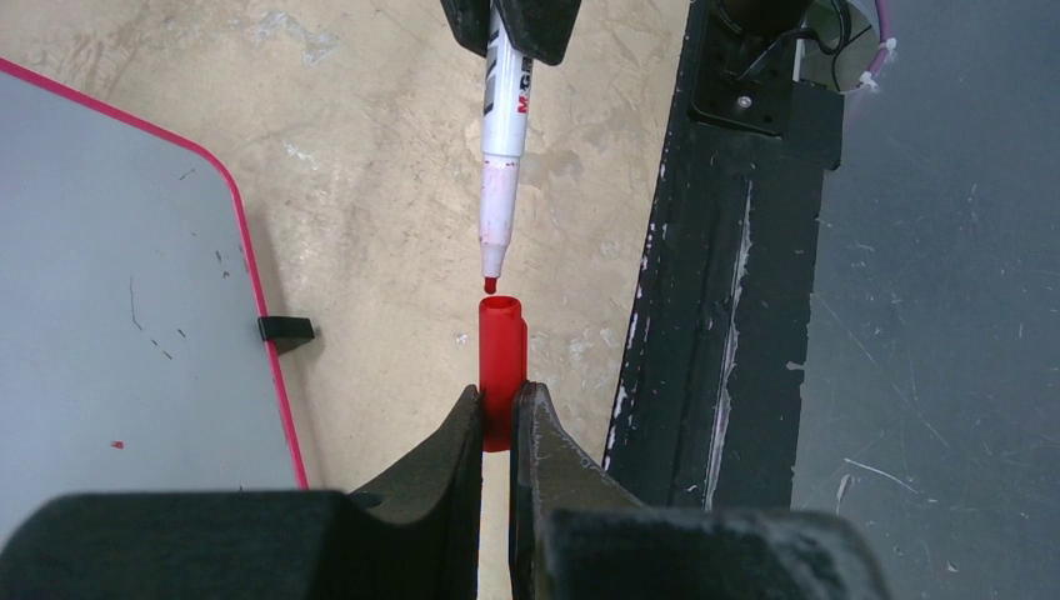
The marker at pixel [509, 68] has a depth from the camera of 11.2 cm.
